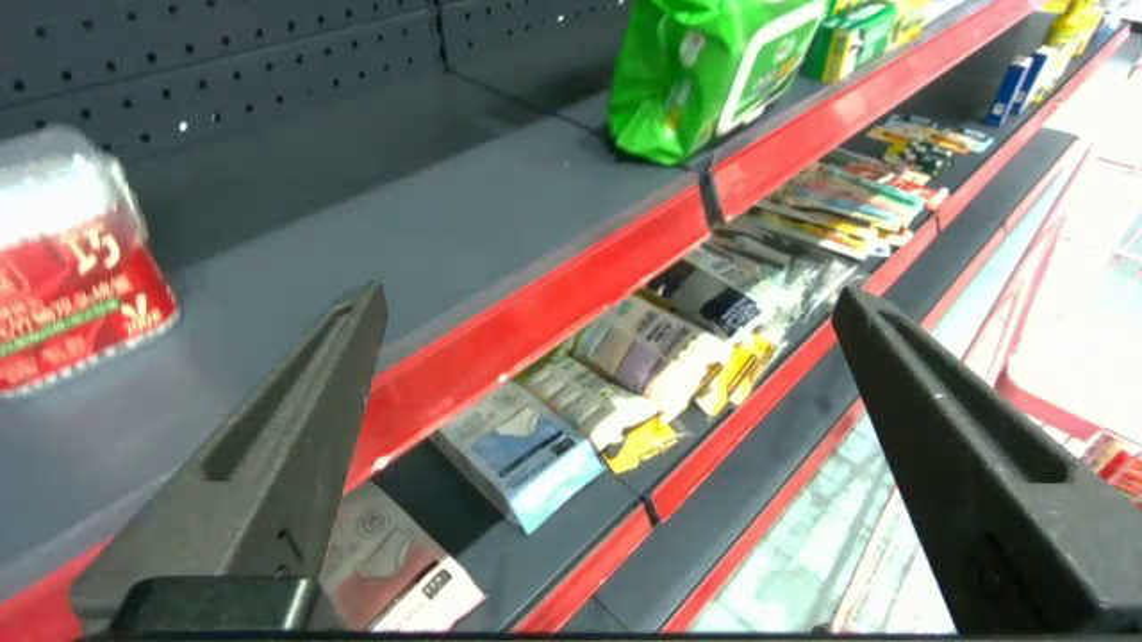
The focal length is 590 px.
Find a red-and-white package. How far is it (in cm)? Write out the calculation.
Location: (72, 250)
Endpoints: (89, 139), (89, 364)
Apparent span = 364 − 139 = 225 px
Real span ≈ 10.5 cm
Distance = focal length × real span / apparent span = 590 × 10.5 / 225 = 27.5 cm
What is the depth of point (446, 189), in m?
0.399
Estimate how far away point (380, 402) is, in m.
0.279
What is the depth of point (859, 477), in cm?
128.8
